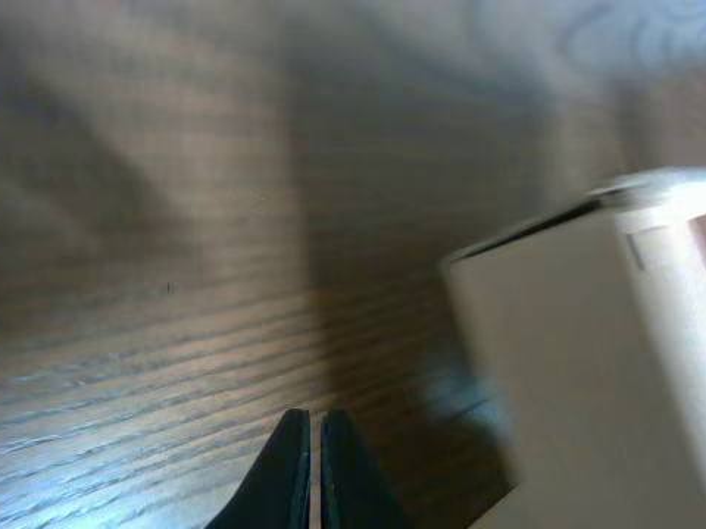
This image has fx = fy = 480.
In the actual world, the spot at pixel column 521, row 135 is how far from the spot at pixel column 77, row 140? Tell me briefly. I get 231 mm.
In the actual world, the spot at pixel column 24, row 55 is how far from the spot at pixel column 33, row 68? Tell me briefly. I get 3 mm.
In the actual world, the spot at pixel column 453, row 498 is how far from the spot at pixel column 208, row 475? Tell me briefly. I get 129 mm.
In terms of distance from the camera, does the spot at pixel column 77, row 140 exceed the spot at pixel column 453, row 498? no
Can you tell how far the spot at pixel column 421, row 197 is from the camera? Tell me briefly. The camera is 210 mm from the spot at pixel column 421, row 197.
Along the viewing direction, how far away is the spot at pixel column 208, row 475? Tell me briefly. Roughly 137 mm.
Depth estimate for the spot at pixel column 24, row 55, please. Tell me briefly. Maybe 107 mm.
